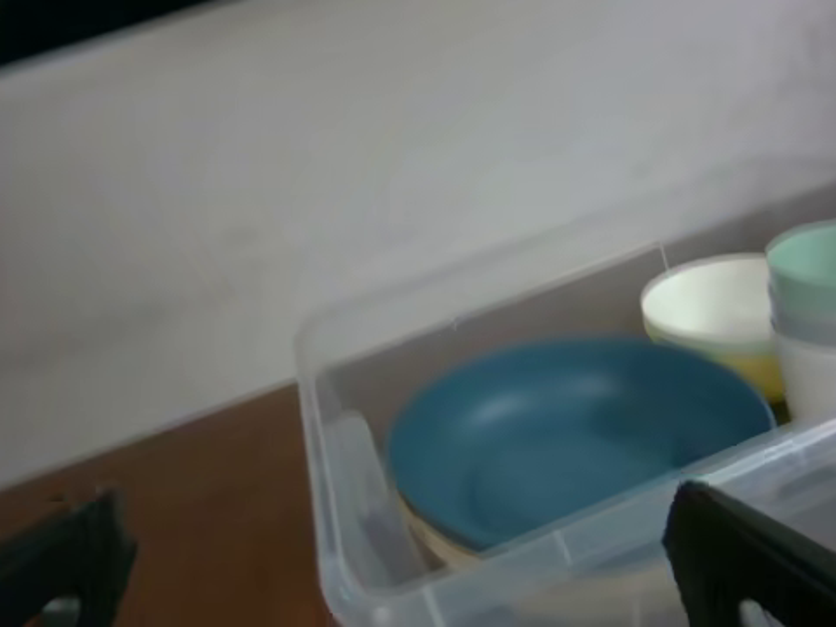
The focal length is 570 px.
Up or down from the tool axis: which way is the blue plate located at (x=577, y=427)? Down
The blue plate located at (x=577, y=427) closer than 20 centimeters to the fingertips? No
